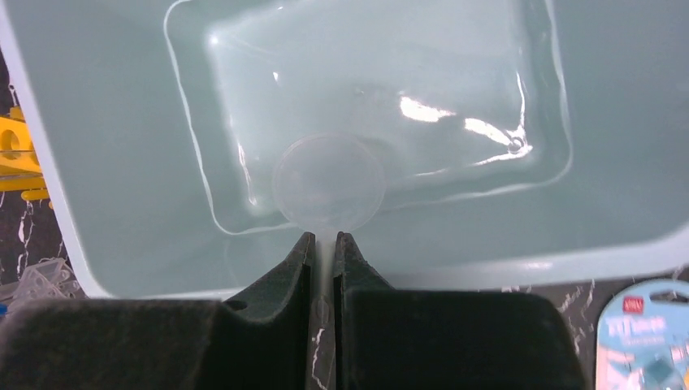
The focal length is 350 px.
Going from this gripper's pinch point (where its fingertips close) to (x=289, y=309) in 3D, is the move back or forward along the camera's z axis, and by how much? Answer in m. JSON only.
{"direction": "back", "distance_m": 0.080}

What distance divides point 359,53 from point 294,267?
0.214m

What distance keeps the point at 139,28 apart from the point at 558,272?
276 mm

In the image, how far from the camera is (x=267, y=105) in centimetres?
29.1

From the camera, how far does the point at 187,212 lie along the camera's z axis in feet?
0.823

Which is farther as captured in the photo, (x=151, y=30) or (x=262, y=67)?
(x=262, y=67)

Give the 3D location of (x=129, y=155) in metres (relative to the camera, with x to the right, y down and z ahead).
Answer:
(-0.135, -0.027, 0.219)

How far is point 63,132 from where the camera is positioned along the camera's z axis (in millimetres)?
187

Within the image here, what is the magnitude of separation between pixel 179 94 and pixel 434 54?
19.1 cm

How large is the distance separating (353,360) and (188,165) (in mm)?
264

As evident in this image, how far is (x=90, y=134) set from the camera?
0.199 m

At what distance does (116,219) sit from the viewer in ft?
0.676

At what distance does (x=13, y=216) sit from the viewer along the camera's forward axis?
0.414 meters

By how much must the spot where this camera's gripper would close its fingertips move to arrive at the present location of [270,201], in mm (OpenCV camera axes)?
(-55, -15, 149)

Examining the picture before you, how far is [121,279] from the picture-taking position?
0.656 ft

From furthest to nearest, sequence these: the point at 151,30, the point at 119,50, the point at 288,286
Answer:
1. the point at 151,30
2. the point at 119,50
3. the point at 288,286

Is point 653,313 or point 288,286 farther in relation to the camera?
point 653,313

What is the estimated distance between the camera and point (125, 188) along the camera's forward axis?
0.701 feet

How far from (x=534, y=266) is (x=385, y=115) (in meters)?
0.174

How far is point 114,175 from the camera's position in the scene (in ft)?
0.685

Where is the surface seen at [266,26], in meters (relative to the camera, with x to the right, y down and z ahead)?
(-0.063, -0.139, 0.282)

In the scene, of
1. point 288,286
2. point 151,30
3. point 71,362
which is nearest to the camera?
point 71,362

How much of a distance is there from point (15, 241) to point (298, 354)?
0.522m

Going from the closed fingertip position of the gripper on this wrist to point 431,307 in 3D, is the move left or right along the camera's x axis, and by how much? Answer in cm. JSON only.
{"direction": "right", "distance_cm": 1.6}

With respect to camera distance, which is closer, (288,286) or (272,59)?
(288,286)

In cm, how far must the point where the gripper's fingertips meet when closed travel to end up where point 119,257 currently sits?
13.7

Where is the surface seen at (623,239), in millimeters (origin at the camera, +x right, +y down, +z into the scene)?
(98, 14, 122)
